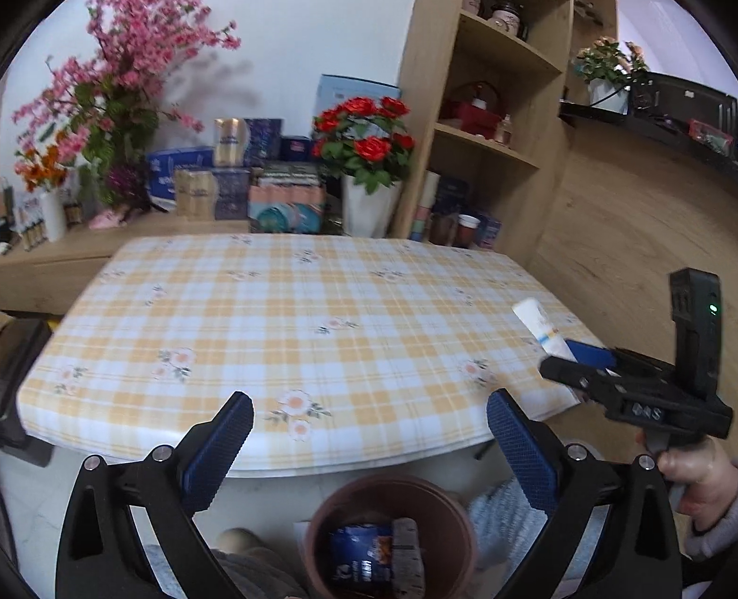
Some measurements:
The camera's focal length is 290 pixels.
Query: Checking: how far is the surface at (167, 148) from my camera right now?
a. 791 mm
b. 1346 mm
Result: a.
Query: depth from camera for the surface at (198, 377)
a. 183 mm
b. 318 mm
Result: b.
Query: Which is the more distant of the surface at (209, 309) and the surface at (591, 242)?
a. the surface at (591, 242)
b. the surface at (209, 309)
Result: a.
